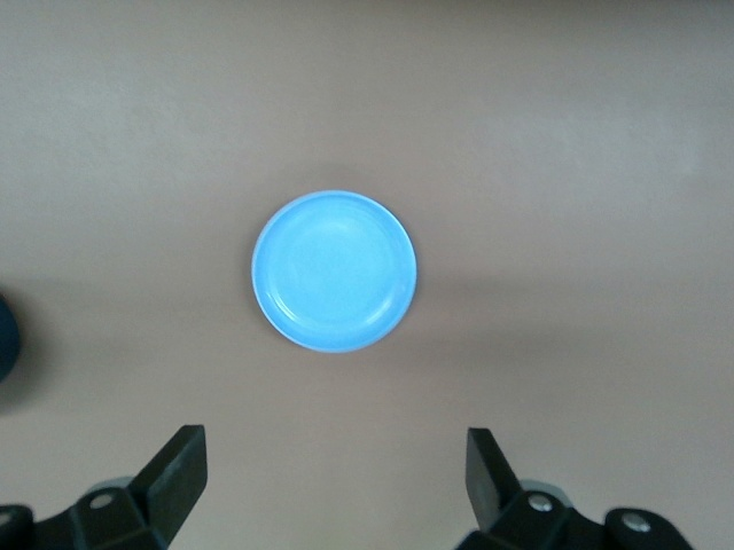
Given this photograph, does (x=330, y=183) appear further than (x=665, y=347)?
No

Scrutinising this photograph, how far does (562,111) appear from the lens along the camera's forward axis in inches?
21.90

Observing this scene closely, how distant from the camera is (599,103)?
0.559 meters

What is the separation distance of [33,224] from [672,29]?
814 mm

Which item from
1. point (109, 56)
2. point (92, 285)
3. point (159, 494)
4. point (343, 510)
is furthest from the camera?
point (343, 510)

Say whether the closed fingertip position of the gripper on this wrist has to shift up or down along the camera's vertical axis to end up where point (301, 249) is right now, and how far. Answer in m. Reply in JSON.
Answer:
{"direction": "up", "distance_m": 0.093}

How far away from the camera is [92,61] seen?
49.0cm

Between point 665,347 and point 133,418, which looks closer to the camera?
point 133,418

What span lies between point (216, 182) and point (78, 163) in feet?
0.511

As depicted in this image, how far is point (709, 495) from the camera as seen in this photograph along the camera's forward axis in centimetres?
69.0

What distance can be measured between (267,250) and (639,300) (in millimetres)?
511

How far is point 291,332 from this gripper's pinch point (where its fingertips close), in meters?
0.398

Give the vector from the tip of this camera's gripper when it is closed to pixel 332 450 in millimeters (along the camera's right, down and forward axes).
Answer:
(-41, 180, 445)

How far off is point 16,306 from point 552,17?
73.7 centimetres

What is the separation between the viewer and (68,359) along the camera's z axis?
549 mm

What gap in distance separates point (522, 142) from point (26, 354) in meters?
0.671

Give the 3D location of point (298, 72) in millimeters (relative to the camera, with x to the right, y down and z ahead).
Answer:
(-83, -238, 515)

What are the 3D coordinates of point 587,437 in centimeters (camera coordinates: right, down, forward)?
(32.1, 23.6, 64.9)

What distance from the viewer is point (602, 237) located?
59.3 centimetres

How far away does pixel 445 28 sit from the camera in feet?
1.716

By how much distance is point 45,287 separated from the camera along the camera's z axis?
530 mm

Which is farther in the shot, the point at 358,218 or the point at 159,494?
the point at 358,218

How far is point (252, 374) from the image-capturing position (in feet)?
1.893

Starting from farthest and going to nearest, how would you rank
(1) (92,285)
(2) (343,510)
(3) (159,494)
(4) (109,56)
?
(2) (343,510), (1) (92,285), (4) (109,56), (3) (159,494)

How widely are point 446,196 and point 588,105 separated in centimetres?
21.4

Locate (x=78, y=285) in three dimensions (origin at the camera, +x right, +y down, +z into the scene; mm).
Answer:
(-353, 11, 534)

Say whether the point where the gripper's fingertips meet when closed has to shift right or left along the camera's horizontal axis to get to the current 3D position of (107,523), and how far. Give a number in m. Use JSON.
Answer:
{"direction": "left", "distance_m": 0.048}
